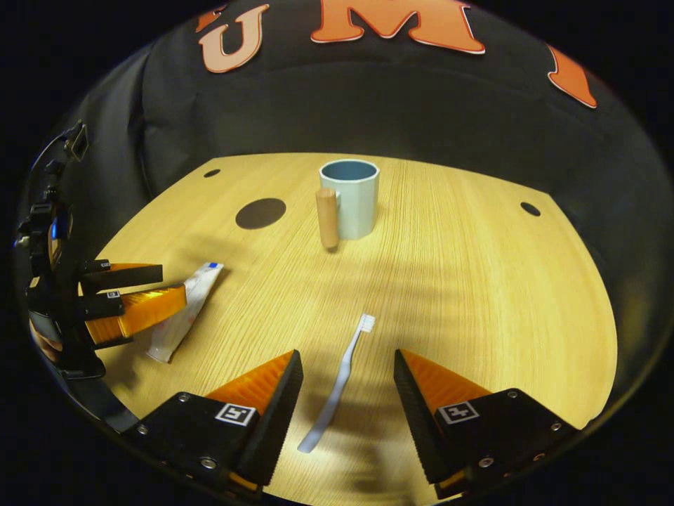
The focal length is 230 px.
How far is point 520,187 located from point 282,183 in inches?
23.19

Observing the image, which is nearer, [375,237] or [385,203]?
[375,237]

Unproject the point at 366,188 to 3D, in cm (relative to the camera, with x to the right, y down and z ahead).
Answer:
(3.4, -8.5, 25.2)

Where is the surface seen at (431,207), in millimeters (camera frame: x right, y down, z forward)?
(159, -88, 351)

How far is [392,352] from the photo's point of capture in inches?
7.34

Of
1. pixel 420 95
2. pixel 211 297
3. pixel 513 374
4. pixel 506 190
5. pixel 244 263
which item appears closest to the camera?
pixel 513 374

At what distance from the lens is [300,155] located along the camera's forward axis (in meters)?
0.559

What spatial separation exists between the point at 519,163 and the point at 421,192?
12.08 inches

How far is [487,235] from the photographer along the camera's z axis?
293 millimetres

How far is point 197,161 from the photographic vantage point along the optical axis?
632 millimetres

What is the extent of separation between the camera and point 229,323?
0.708 ft

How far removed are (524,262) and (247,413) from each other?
37.2cm

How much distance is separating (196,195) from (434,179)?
0.550m

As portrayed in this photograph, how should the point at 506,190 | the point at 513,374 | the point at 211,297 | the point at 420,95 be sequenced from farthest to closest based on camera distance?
the point at 506,190, the point at 420,95, the point at 211,297, the point at 513,374

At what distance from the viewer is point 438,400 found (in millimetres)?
74

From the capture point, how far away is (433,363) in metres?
0.113

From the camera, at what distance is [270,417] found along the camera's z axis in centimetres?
6.7

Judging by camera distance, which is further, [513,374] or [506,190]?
[506,190]

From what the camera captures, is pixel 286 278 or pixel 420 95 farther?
pixel 420 95

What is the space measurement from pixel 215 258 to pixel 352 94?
1.548ft

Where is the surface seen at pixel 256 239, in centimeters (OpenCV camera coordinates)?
(-11.8, -2.3, 31.5)

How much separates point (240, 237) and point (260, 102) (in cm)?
45.0

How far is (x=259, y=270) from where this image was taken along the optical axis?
27.0 centimetres
